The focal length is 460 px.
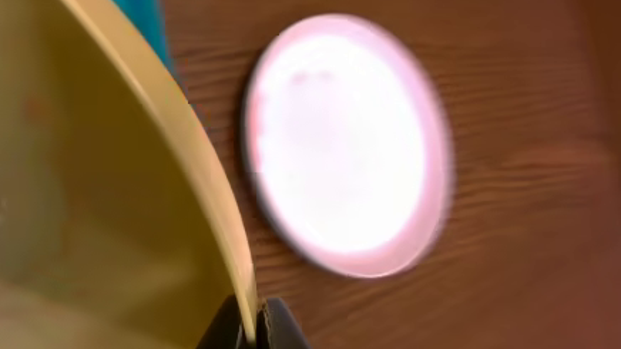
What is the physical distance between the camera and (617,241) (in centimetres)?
61.9

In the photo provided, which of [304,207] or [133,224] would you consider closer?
[133,224]

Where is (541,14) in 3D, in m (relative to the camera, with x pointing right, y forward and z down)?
(0.278, 0.587, -0.194)

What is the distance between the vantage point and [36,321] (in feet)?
0.416

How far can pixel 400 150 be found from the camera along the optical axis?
15.23 inches

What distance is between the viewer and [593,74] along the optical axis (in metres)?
0.635

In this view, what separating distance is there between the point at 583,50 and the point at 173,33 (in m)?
0.570

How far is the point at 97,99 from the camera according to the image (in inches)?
3.76

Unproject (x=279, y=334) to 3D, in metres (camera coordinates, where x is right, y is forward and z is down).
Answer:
(-0.005, 0.074, 0.025)

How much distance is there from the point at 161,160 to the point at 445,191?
12.63 inches

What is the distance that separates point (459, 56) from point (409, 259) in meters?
0.227

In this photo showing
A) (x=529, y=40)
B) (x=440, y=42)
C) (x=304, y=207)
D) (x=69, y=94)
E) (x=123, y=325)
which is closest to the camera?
(x=69, y=94)

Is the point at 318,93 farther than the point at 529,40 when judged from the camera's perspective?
No

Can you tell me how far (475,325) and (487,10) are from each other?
0.322 metres

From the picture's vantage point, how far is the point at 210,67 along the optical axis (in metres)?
0.293

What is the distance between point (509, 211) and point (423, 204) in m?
0.144

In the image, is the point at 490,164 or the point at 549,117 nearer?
the point at 490,164

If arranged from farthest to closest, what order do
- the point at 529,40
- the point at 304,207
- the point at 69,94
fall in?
1. the point at 529,40
2. the point at 304,207
3. the point at 69,94

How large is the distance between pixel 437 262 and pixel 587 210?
0.280 m

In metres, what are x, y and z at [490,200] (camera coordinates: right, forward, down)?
(0.169, 0.464, 0.024)

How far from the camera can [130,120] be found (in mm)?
95

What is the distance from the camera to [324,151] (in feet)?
1.109

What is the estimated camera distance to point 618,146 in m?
0.632
